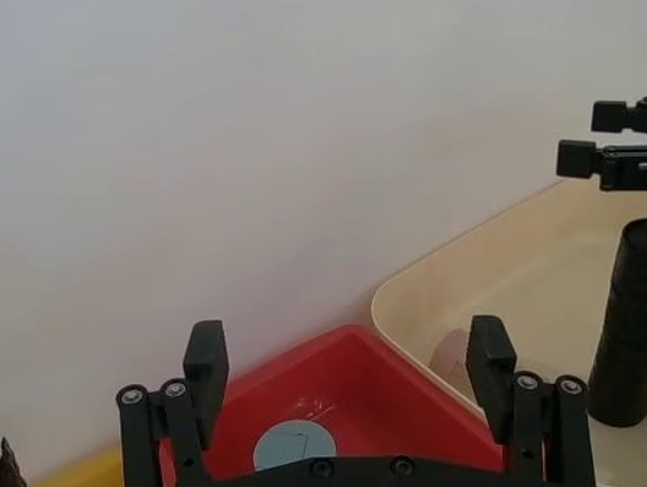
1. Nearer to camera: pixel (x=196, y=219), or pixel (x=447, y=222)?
Pixel (x=196, y=219).
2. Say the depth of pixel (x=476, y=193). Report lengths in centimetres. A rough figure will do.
Approximately 54 cm.
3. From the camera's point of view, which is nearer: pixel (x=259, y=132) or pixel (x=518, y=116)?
Pixel (x=259, y=132).
